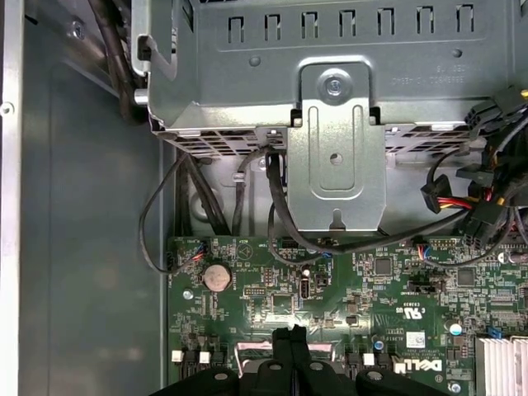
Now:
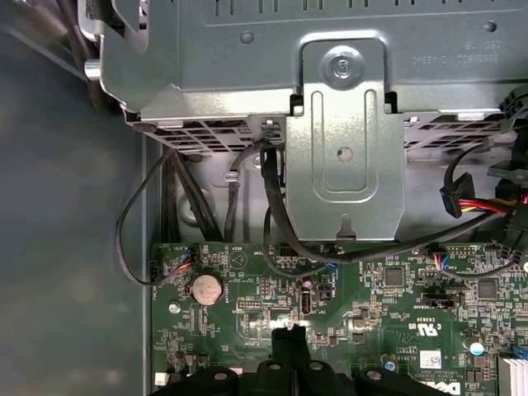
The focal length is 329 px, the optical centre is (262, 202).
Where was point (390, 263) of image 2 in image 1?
[380, 254]
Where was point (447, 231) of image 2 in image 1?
[429, 225]
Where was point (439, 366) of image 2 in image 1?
[423, 346]
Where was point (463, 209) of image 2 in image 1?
[441, 206]
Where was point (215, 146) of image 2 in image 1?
[225, 150]
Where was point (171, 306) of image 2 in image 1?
[185, 293]
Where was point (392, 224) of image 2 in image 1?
[375, 217]
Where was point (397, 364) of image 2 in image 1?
[386, 343]
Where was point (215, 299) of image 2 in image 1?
[224, 286]
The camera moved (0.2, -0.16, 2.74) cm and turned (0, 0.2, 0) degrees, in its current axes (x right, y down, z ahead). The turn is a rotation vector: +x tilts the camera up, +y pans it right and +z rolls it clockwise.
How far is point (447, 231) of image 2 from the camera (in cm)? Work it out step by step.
Same point in image 1: (429, 225)
Lens distortion: small
Corrected for the turn = (429, 225) rotated by (0, -0.2, 0) degrees = (428, 225)
Shift in x = 428 − 447 = -19 px
Pixels from centre = 428 − 262 = 166 px
Depth = (focal length × move right − pixels from centre × move ahead) / shift = (329 × 0.2 − 166 × 2.74) / (-19) = (65.8 − 454.84) / (-19) = -389.04 / (-19) = 20.5 cm
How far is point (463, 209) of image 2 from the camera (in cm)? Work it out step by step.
Same point in image 1: (441, 206)
Lens distortion: small
Corrected for the turn = (441, 206) rotated by (0, -0.2, 0) degrees = (440, 206)
Shift in x = 440 − 463 = -23 px
Pixels from centre = 440 − 262 = 178 px
Depth = (focal length × move right − pixels from centre × move ahead) / shift = (329 × 0.2 − 178 × 2.74) / (-23) = (65.8 − 487.72) / (-23) = -421.92 / (-23) = 18.3 cm
